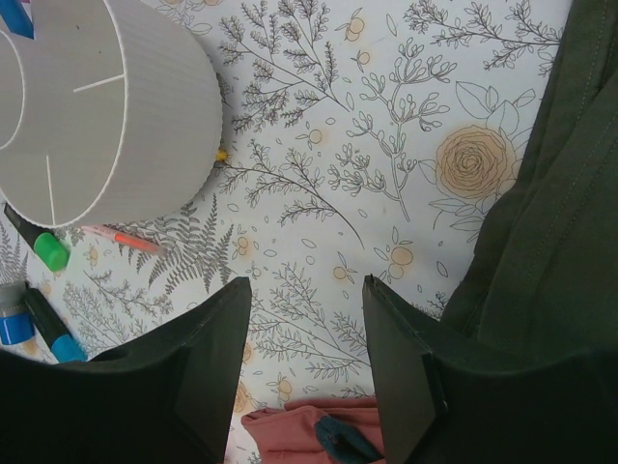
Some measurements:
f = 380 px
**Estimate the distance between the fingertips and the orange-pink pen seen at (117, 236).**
25.6 centimeters.

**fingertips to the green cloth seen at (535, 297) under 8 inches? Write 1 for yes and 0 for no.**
1

